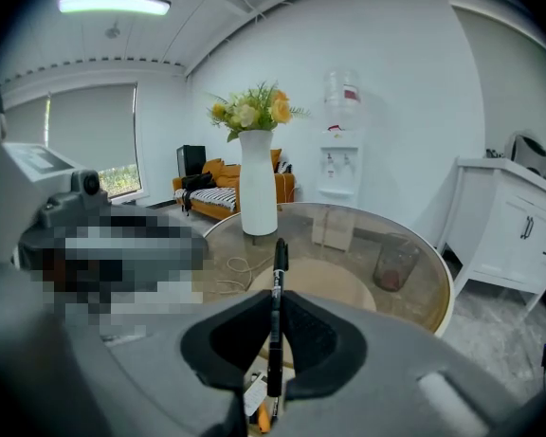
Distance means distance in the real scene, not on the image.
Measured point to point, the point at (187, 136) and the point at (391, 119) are 336.3 cm apart.
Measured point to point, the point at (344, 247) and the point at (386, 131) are 113.4 cm apart.
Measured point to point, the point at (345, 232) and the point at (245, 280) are 28.8 cm apart.
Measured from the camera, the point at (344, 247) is 29.7 cm away.
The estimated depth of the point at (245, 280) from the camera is 22.6 cm.
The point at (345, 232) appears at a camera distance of 36.3 cm.
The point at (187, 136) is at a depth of 250.6 cm.
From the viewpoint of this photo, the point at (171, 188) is 253.3 cm away.
